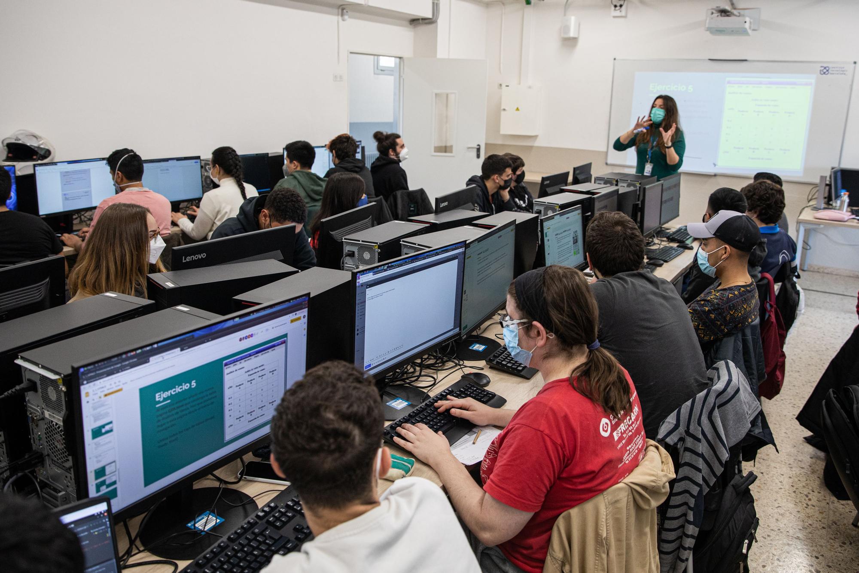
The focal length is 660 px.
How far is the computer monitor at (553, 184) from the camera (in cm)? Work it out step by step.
Edges: (537, 198), (568, 171)
Real span ≈ 29.5 cm
Span in the image = √((568 − 537)² + (198 − 171)²) = 41 px
Depth = focal length × real span / span in the image = 660 × 29.5 / 41 = 474.9 cm
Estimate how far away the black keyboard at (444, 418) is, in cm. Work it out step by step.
Edges: (388, 442), (477, 384)
Real span ≈ 31.1 cm
Span in the image = √((477 − 388)² + (442 − 384)²) = 106 px
Depth = focal length × real span / span in the image = 660 × 31.1 / 106 = 193.6 cm
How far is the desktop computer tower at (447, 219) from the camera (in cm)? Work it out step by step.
Edges: (407, 220), (488, 213)
Real span ≈ 37.4 cm
Span in the image = √((488 − 407)² + (220 − 213)²) = 81 px
Depth = focal length × real span / span in the image = 660 × 37.4 / 81 = 304.7 cm
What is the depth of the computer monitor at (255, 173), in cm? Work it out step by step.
Edges: (259, 153), (259, 193)
Real span ≈ 35.0 cm
Span in the image = 193 − 153 = 40 px
Depth = focal length × real span / span in the image = 660 × 35.0 / 40 = 577.5 cm
